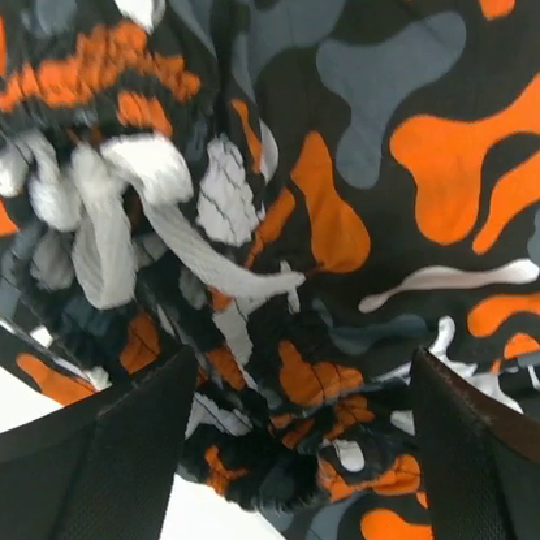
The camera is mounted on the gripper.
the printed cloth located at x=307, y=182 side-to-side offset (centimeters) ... 0.3 right
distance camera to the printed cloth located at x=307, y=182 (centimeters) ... 15.6
